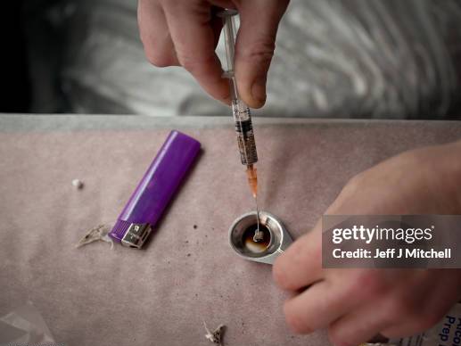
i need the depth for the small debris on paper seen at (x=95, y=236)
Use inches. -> 14.5
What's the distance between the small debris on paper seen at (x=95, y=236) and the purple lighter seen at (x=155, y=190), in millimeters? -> 47
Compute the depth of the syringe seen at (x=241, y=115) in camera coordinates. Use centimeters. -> 35.2
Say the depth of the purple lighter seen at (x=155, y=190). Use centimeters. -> 36.9
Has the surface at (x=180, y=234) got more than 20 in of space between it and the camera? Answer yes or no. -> No
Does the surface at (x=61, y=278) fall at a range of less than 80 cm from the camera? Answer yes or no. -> Yes
